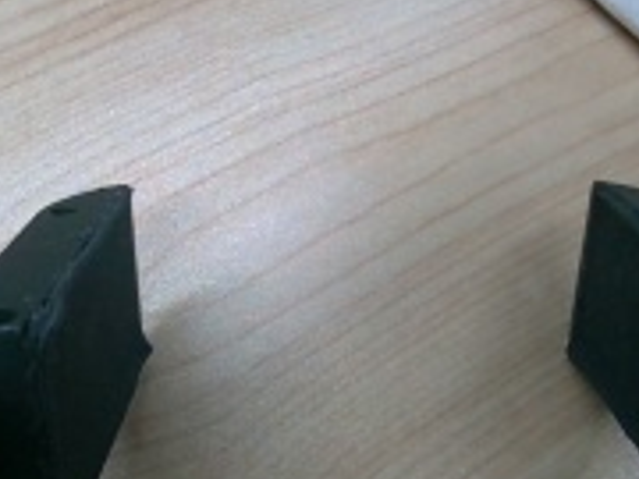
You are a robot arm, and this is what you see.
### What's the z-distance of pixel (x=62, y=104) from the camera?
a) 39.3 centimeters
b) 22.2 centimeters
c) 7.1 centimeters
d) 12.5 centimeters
d

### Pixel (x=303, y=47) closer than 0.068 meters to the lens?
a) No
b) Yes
a

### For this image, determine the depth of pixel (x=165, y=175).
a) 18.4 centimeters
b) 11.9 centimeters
b

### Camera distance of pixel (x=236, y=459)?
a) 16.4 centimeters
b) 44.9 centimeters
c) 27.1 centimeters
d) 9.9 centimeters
d

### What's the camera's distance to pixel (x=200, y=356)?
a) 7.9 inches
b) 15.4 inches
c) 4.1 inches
c

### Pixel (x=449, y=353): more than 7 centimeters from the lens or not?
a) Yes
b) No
a

